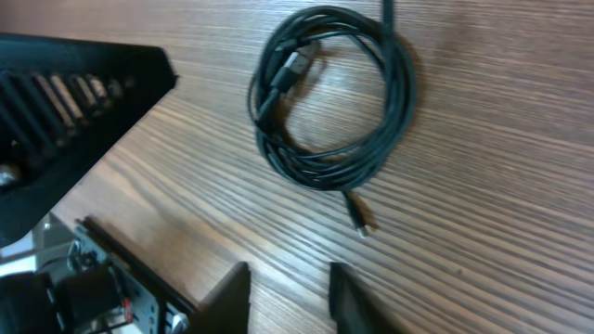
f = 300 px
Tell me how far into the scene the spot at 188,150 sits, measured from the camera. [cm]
Around 31.6 cm
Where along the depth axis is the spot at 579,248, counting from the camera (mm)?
Around 151 mm
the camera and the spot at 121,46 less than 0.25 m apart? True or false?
True
